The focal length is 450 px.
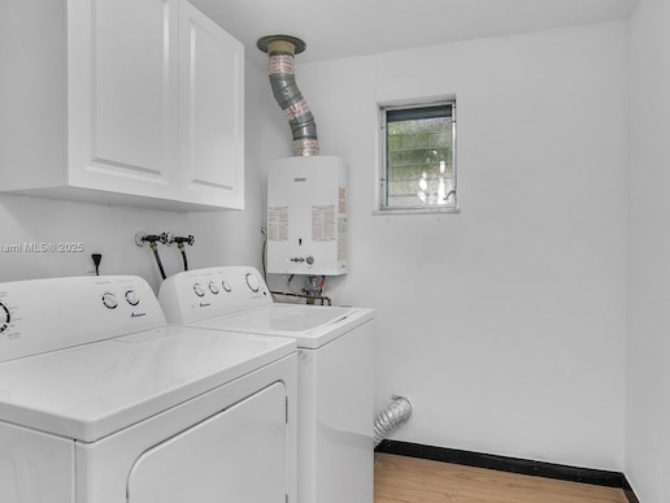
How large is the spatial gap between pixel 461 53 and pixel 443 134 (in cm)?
44

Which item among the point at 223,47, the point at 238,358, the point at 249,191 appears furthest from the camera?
the point at 249,191

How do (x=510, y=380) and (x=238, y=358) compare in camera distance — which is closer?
(x=238, y=358)

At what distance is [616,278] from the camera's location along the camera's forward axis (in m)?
2.25

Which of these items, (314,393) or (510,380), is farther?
(510,380)

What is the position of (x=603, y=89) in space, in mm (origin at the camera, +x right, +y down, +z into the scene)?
(1346, -815, 2256)

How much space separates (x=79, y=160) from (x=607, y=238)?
232 centimetres

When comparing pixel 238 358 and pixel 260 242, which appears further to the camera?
pixel 260 242

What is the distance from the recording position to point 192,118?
1.71m

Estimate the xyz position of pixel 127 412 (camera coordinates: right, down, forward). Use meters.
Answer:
(-0.39, 0.30, 0.84)

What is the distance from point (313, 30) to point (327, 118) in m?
0.54

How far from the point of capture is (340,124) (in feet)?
8.93

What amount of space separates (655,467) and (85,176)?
93.4 inches

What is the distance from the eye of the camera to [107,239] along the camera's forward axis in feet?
5.69

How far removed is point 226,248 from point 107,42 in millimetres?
1283

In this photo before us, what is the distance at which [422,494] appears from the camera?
2.22 meters

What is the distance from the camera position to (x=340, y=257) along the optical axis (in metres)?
2.55

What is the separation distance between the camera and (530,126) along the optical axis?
2.38 m

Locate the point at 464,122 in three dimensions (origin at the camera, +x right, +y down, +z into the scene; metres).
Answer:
(0.72, -0.71, 2.49)

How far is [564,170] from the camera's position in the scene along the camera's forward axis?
2324 millimetres

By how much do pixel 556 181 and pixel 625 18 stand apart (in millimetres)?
833

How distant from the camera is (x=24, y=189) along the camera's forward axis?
1313 mm

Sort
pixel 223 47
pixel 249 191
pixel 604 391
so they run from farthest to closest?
pixel 249 191 → pixel 604 391 → pixel 223 47
